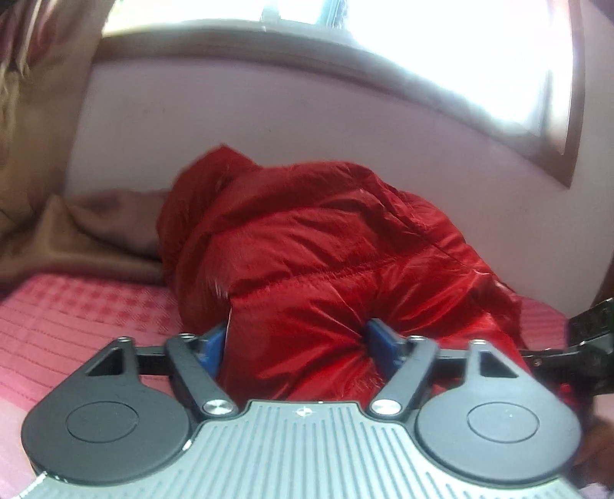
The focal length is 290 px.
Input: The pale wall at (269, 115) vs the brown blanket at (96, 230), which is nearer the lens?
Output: brown blanket
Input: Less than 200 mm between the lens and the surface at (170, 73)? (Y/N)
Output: N
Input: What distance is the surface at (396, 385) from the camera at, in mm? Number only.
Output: 71
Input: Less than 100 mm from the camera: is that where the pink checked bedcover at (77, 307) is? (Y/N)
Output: N
